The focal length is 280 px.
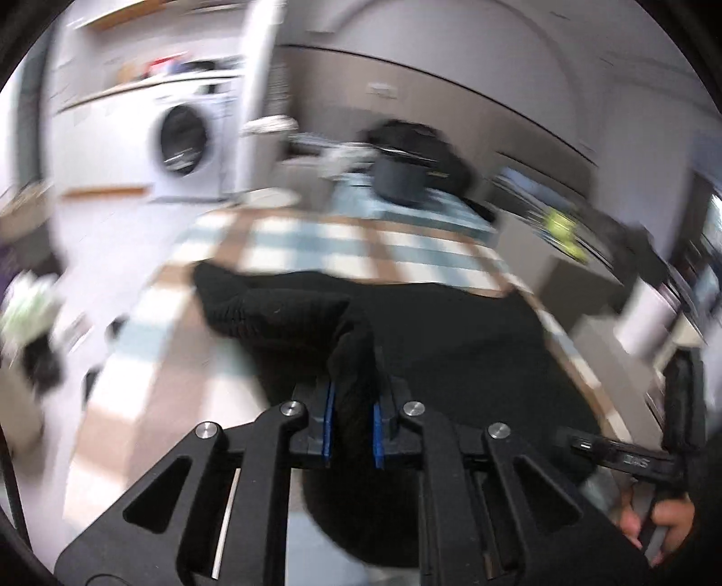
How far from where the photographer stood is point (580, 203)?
263.7 centimetres

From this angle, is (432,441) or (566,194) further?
(566,194)

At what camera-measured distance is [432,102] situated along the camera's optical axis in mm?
2525

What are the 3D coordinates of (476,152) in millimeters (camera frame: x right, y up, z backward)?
(1398, 1474, -2678)

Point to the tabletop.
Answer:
[149, 360]

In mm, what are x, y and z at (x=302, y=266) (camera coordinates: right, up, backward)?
(-94, 31, -509)

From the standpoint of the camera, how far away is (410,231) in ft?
2.460

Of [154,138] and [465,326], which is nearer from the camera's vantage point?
[465,326]

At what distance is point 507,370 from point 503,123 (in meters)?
3.312

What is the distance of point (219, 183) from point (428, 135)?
72.58 inches

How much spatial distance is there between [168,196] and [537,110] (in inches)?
172.16

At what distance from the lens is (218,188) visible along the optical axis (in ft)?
7.343

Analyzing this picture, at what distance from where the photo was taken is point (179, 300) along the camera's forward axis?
36.7 centimetres

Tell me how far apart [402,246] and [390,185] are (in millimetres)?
707

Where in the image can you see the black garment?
(451, 342)

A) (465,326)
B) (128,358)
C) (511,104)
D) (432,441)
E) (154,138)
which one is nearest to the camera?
(432,441)

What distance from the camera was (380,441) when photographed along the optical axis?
0.071 metres

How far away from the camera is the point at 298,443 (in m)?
0.069

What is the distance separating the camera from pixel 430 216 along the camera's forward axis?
1.236 metres
